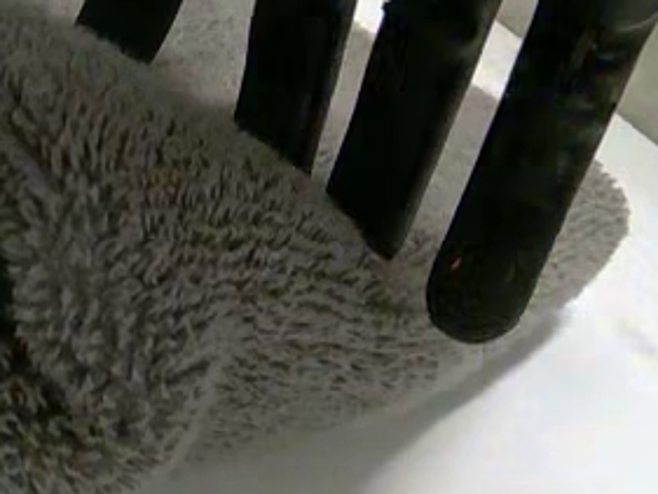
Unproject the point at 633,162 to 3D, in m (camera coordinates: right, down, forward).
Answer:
(0.167, -0.045, 0.558)

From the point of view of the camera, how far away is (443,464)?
18.7 centimetres

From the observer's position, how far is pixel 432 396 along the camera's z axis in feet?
0.664

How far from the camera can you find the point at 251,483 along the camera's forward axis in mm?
150

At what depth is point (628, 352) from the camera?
11.49 inches

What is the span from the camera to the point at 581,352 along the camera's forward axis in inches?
10.65

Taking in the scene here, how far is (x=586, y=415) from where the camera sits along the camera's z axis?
0.788 ft

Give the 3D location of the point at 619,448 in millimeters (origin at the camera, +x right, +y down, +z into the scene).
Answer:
(70, 50, 236)

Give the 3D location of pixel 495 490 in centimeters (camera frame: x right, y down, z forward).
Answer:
(3.3, 4.9, 19.0)

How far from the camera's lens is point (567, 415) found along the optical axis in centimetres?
23.4

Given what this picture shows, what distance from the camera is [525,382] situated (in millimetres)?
235

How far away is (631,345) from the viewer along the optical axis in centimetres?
29.9
